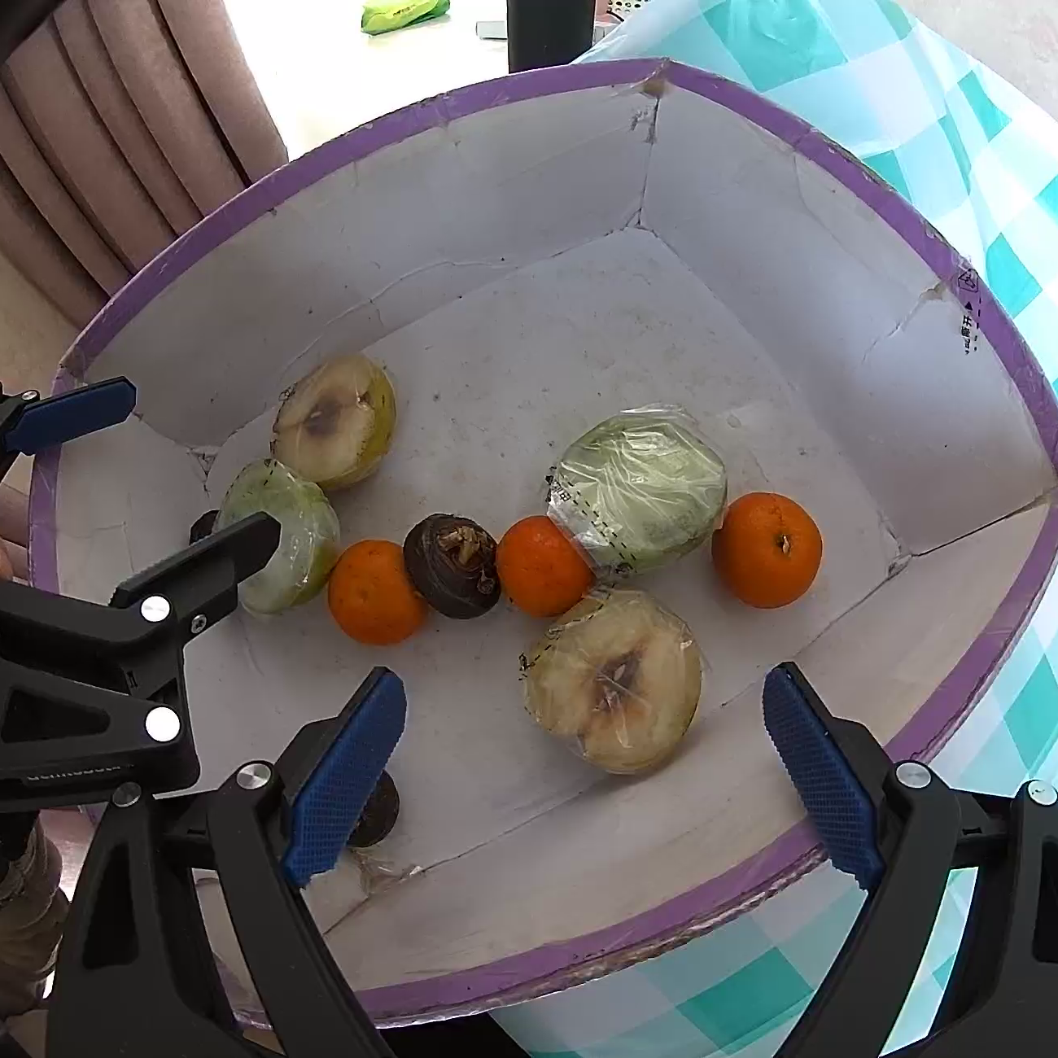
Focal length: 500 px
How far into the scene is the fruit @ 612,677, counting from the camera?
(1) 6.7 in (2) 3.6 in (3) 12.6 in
(1)
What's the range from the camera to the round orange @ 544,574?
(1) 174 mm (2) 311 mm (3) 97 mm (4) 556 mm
(1)
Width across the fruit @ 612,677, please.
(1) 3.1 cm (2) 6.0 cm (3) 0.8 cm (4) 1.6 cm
(2)
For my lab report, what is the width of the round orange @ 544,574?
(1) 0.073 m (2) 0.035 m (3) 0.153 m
(2)
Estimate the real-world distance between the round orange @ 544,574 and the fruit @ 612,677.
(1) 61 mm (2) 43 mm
(2)
